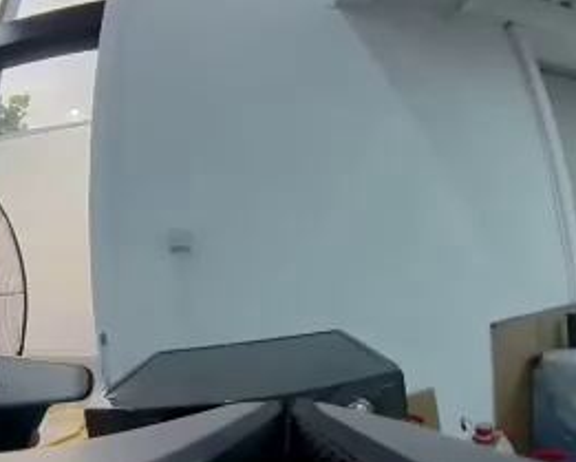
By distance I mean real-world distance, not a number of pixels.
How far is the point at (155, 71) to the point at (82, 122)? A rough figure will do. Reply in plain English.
Measured point to point, the point at (155, 71) and the point at (82, 122) are 0.6 m apart.
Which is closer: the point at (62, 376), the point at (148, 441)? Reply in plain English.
Comparing the point at (62, 376) with the point at (148, 441), the nearer to the camera is the point at (148, 441).
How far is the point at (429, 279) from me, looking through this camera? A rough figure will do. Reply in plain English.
From the viewpoint of this photo, the point at (429, 279) is 1.4 m away.
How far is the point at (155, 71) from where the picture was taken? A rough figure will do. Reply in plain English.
In this image, the depth of the point at (155, 71) is roughly 1.4 m.
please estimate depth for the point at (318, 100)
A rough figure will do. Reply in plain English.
Seen from the camera, the point at (318, 100) lies at a depth of 1.5 m.
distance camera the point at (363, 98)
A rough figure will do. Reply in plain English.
From the look of it, the point at (363, 98) is 1.5 m from the camera.
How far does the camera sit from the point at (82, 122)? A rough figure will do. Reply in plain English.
The distance from the camera to the point at (82, 122) is 1.7 m.
